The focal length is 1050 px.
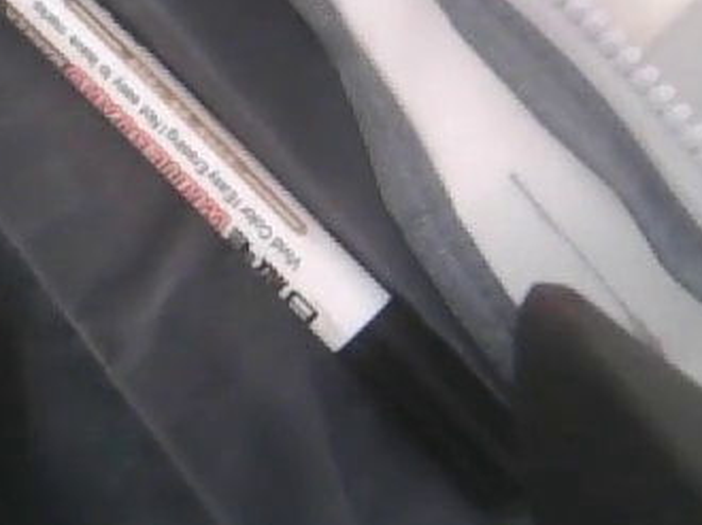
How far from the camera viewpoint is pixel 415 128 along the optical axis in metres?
0.179

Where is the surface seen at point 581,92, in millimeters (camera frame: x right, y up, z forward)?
(35, 26, 163)

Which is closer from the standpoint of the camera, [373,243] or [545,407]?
[545,407]

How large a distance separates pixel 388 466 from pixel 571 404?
74 mm

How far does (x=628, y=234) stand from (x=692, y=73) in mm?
39

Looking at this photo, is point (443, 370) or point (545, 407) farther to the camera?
point (443, 370)

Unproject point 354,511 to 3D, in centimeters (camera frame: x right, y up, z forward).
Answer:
(0.0, -3.8, 17.2)

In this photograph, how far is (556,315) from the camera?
4.37 inches

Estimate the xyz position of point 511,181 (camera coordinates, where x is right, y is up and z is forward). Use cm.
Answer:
(2.6, 1.3, 17.4)

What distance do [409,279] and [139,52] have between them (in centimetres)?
6.0

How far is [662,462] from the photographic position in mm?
87

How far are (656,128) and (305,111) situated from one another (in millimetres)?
57

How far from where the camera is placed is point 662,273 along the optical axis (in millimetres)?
167

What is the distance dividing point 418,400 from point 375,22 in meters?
0.064

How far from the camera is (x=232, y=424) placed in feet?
0.550

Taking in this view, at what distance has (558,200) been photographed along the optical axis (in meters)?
0.171

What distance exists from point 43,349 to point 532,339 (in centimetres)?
8.8

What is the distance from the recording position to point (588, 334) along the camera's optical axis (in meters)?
0.106

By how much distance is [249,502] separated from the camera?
0.541 ft

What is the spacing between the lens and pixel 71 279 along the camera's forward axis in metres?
0.166
